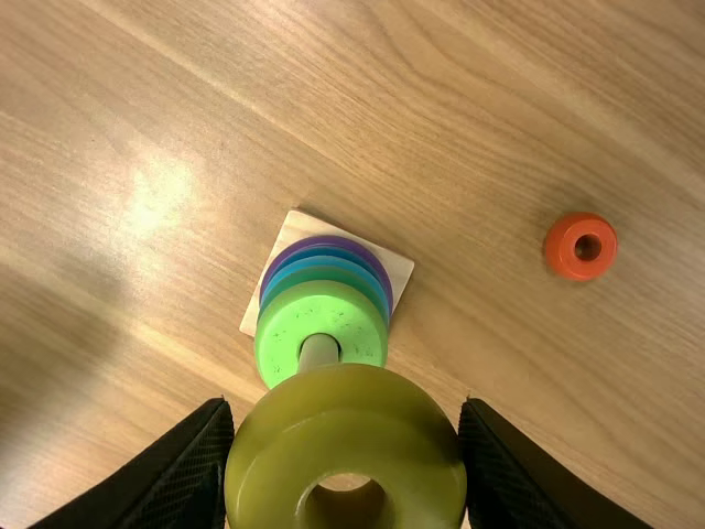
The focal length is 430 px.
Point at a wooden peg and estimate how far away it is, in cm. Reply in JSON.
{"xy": [317, 353], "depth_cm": 15.2}
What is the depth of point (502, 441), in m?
0.07
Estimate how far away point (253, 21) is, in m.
0.26
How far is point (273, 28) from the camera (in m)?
0.26
